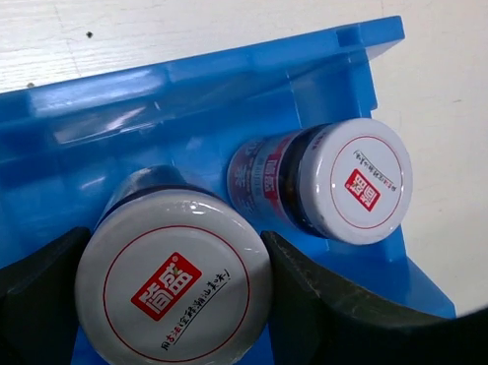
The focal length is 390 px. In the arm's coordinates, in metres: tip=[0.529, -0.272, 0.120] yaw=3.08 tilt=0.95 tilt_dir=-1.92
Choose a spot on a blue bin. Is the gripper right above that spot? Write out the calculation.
Blue bin: pixel (29, 143)
Going straight down, the gripper lands at: (174, 238)
Error right in the image ≈ -0.055 m
Error up in the image ≈ 0.047 m
Image right, in the arm's axes = (cos(yaw), sin(yaw)) = (cos(3.08), sin(3.08)) = (-0.998, 0.062)
Image up, in the arm's axes = (-sin(yaw), cos(yaw)) = (-0.062, -0.998)
Move = error right · image right + error up · image up = -0.055 · (-0.998, 0.062) + 0.047 · (-0.062, -0.998) = (0.052, -0.050) m
Target = tip + move = (0.529, -0.272) + (0.052, -0.050) = (0.581, -0.322) m
Distance to move = √(0.052² + (-0.050)²) = 0.072 m
Lined up (within 0.02 m)? 0.072 ≥ 0.02, so no
